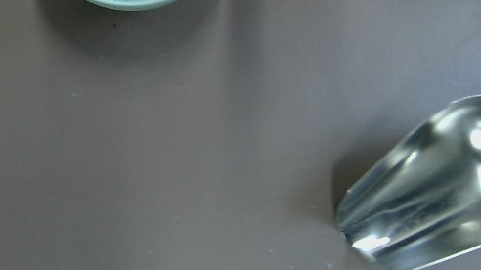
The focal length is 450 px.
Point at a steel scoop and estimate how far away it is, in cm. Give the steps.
Pixel: (426, 206)
Opposite edges: (410, 133), (454, 255)
Apparent size = sqrt((454 - 410)**2 + (255 - 133)**2) = 130 px
Real size ~ 9.0 cm
Depth = focal length * real size / apparent size = 450 * 9.0 / 130 = 31.2 cm
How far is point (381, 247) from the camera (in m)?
0.312
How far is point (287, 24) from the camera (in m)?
0.339
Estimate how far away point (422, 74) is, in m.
0.342
